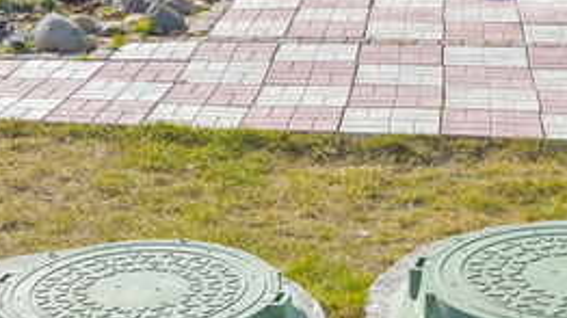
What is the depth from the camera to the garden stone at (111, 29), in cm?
889.1
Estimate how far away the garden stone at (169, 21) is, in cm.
866.4
